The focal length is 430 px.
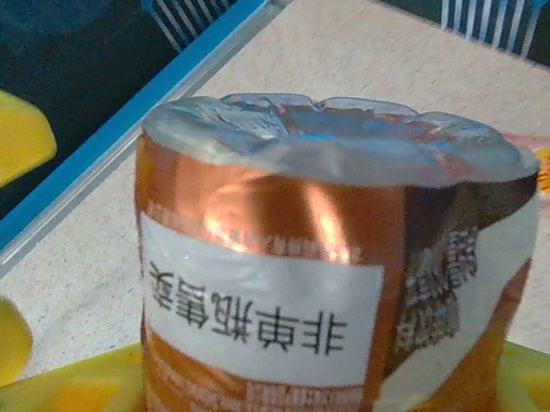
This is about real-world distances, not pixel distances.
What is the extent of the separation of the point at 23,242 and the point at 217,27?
0.445 metres

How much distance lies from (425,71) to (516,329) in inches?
12.65

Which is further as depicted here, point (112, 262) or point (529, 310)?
point (112, 262)

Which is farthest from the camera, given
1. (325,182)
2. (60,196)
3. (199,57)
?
(199,57)

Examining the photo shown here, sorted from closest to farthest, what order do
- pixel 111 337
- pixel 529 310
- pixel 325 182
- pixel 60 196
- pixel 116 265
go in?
pixel 325 182 < pixel 529 310 < pixel 111 337 < pixel 116 265 < pixel 60 196

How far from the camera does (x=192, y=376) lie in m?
0.051

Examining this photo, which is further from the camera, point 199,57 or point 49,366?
point 199,57

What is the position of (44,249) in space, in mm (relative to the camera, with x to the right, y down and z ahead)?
(-308, 57, 591)

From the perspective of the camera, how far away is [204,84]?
0.638m

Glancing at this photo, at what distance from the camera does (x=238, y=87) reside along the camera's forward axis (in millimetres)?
610

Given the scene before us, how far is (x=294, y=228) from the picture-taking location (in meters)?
0.043

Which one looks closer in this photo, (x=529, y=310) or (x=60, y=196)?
(x=529, y=310)

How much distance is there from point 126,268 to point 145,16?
14.43 inches

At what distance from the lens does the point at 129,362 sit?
0.079 meters

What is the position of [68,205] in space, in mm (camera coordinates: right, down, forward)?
(-295, -1, 629)

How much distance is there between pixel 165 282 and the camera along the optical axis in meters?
0.050

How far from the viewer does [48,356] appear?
51.3 centimetres

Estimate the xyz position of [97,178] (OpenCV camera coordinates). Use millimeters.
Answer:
(-260, -41, 645)

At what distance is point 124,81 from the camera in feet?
2.178

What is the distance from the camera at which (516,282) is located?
5.5 centimetres

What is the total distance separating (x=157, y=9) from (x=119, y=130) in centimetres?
19.6

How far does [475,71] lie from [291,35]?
0.875 ft
